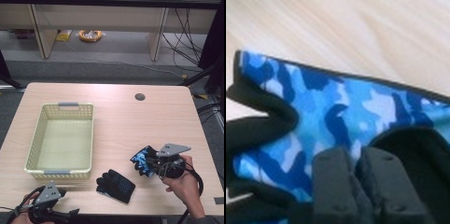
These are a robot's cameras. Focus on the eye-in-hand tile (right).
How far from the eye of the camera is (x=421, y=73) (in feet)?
0.75

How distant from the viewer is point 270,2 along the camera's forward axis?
0.839 ft

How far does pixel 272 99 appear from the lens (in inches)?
4.19

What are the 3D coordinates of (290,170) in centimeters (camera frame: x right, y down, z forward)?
(-1.2, 1.5, 9.7)

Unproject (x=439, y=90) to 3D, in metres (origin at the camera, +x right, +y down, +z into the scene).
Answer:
(0.055, -0.011, 0.221)

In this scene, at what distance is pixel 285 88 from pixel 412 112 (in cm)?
3.7

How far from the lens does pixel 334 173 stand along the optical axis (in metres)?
0.08

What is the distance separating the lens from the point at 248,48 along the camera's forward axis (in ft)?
0.76

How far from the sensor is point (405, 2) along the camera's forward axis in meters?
0.26

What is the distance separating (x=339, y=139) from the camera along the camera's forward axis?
10.1 cm

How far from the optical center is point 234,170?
9.9 centimetres

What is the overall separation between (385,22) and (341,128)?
0.531ft

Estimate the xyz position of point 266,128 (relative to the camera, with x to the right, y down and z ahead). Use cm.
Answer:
(-1.8, 0.4, 10.2)

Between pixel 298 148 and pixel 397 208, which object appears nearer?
pixel 397 208

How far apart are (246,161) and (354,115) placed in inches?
1.18

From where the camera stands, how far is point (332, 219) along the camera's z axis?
0.07 meters

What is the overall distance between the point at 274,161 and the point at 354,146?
0.067 ft

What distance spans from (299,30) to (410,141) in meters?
0.15
